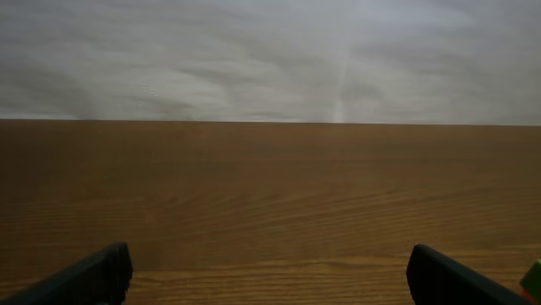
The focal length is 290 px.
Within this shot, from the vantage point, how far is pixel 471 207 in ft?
1.423

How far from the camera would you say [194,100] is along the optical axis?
24.34 inches

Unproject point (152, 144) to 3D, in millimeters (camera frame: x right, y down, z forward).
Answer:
(-219, -15, 529)

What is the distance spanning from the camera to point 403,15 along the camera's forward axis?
0.594m

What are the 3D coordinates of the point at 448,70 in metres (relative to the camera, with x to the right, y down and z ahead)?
(0.409, -0.188, 0.667)

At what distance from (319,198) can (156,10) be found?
446 mm

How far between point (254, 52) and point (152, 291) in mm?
468

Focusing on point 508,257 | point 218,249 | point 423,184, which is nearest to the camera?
point 218,249

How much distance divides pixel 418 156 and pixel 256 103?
13.84 inches

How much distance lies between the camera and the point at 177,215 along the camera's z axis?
0.369m

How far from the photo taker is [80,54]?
0.541m

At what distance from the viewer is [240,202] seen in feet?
1.322

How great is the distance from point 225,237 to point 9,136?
475mm

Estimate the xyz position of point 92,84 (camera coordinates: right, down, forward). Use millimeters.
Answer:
(-357, -136, 571)

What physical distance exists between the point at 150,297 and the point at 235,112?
0.442m

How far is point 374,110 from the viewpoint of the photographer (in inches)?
27.21

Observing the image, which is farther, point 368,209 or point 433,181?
point 433,181

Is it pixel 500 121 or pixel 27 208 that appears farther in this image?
pixel 500 121

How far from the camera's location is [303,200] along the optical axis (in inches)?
16.39

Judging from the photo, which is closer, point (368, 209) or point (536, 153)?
point (368, 209)

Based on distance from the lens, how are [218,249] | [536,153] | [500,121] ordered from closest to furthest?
[218,249]
[536,153]
[500,121]

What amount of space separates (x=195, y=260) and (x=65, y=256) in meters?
0.139

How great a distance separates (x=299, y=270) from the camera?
0.308 meters
